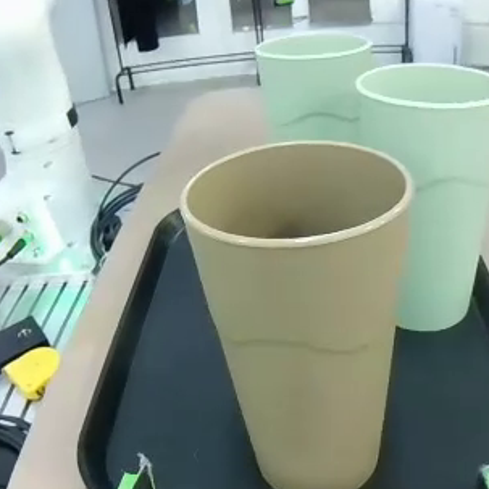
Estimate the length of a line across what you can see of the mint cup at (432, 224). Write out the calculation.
Real size ≈ 17.1 cm
Endpoints: (432, 65), (432, 330)
Apparent size = 330 − 65 = 265 px
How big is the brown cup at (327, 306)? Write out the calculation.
Real size ≈ 16.1 cm
Endpoints: (281, 144), (374, 467)
Apparent size = √((374 − 281)² + (467 − 144)²) = 336 px
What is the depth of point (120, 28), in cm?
356.1
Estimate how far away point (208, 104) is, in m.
0.810
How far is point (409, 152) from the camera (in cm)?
29.6
